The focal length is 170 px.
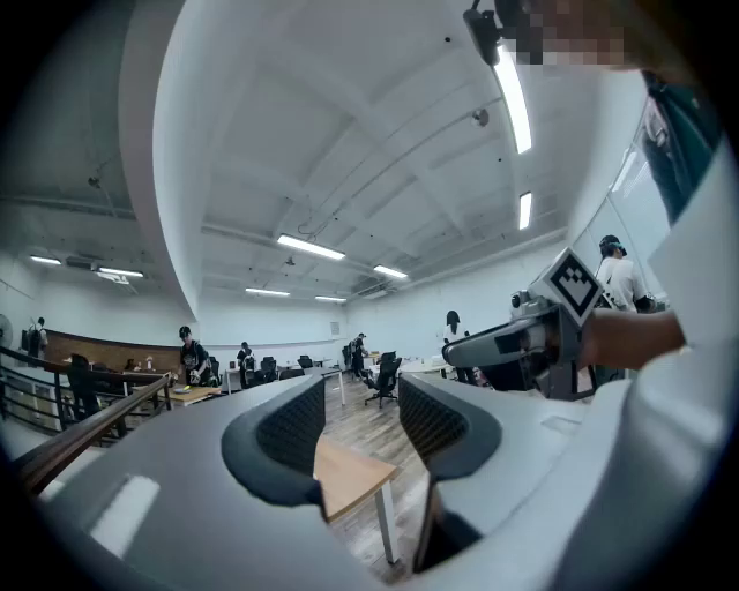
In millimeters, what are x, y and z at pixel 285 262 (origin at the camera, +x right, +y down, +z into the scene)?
(-1521, -580, 3145)

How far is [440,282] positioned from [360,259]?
2635 millimetres

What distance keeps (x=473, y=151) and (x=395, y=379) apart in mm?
4412

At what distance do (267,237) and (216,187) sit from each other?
1.378 metres

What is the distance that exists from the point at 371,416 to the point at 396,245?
3899 mm

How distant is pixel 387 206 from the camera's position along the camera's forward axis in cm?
328.1

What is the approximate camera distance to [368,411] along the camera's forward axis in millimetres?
2860

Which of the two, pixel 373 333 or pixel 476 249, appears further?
pixel 373 333

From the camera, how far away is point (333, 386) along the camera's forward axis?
4.952 m

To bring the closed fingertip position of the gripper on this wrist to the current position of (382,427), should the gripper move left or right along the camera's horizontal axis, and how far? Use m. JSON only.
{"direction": "right", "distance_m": 0.252}

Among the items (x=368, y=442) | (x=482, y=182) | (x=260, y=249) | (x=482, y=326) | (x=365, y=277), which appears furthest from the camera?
(x=365, y=277)

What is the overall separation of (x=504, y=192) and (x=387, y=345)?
571.3 centimetres

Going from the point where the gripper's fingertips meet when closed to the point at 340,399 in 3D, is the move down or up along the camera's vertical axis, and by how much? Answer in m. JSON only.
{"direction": "down", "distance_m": 2.469}

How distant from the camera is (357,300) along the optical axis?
6.725 metres

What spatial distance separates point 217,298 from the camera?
456.5cm

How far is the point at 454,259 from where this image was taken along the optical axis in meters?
4.724

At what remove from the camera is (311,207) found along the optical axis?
108.02 inches

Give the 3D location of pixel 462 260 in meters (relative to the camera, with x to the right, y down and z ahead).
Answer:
(2.774, -0.929, 4.544)

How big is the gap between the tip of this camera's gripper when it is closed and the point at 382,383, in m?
3.458

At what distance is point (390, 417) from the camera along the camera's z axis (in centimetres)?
251.0

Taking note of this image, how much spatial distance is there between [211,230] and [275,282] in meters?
2.603

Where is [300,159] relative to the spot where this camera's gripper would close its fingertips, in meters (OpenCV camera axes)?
(-0.934, -1.973, 1.955)

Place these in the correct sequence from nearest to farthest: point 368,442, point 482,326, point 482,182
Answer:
point 368,442 < point 482,182 < point 482,326

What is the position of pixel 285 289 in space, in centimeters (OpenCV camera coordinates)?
(-265.2, -12.0, 552.2)

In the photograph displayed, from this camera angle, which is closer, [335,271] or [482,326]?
[482,326]

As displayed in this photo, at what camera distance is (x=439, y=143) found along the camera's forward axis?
2.050 meters

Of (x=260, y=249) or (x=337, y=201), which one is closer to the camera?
(x=337, y=201)
